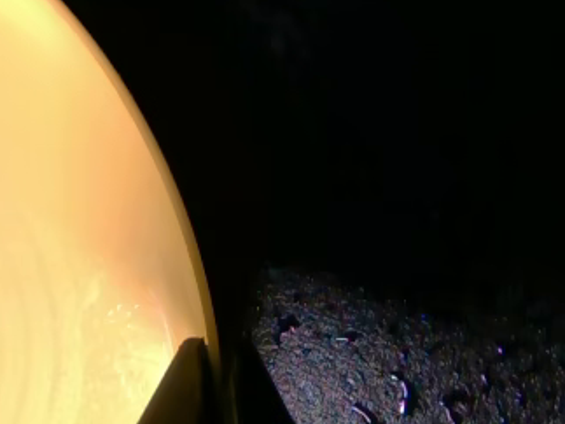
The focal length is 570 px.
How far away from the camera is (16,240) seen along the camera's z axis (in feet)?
0.361

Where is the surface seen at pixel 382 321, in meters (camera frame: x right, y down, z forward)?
(0.019, 0.022, 0.118)

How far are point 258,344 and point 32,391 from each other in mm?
49

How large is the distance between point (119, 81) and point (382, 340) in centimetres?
7.3

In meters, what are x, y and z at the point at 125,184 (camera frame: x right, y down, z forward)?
(-0.030, -0.005, 0.104)

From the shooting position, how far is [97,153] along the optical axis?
0.340 ft

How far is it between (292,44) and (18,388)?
3.61 inches

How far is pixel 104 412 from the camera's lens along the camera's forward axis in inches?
4.50

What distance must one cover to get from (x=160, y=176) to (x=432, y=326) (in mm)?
61

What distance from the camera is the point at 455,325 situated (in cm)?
11.7

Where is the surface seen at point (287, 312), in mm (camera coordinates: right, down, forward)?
(1, 21, 120)

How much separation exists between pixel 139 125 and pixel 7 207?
0.033 m

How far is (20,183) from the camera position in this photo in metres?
0.107

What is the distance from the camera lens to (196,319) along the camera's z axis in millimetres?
104

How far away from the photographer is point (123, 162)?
0.103 metres

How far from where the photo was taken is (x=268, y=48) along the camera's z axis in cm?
11.0

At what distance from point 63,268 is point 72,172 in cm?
2.0

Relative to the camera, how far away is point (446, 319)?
0.382 ft
